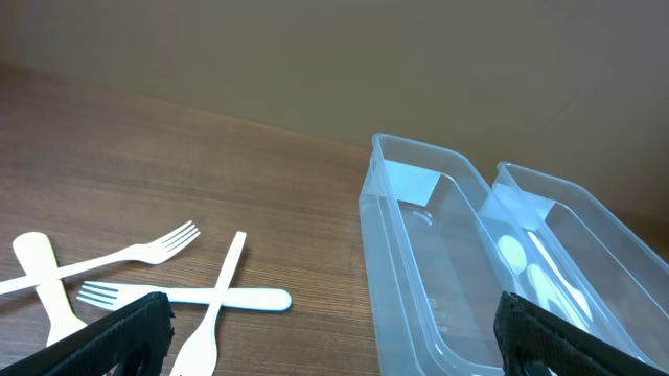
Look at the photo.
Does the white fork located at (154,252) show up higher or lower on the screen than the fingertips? higher
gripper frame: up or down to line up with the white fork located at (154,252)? down
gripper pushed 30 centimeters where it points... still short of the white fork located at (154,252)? no
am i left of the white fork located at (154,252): no
